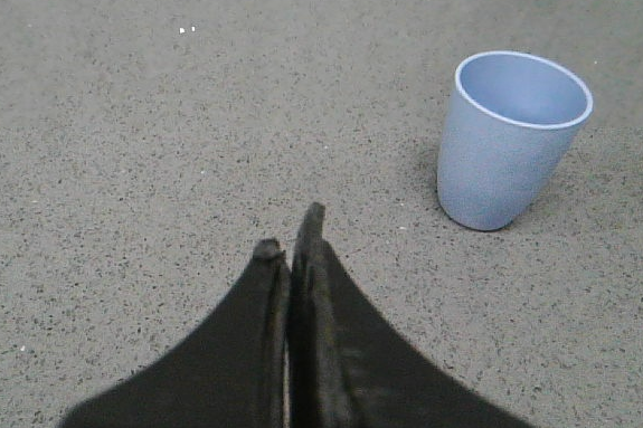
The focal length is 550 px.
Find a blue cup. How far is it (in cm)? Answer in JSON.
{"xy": [518, 107], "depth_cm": 37.2}
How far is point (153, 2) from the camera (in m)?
0.599
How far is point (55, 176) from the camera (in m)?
0.398
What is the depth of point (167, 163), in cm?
41.4
